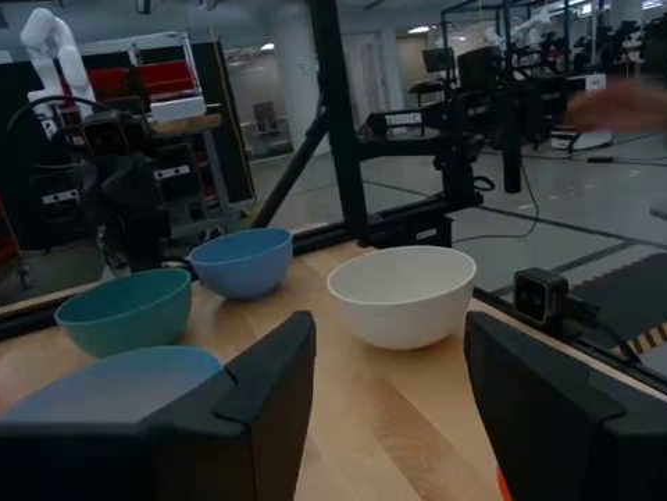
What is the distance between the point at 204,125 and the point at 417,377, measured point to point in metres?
Straight line: 2.57 meters.

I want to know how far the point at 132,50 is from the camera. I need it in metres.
The camera is 4.18 meters from the point at 132,50.

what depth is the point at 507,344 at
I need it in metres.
Depth: 0.08 meters.

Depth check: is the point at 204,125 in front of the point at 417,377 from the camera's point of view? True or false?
False

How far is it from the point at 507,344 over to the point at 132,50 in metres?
They're about 4.85 meters apart.

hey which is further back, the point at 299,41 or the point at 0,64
The point at 299,41 is the farther one.

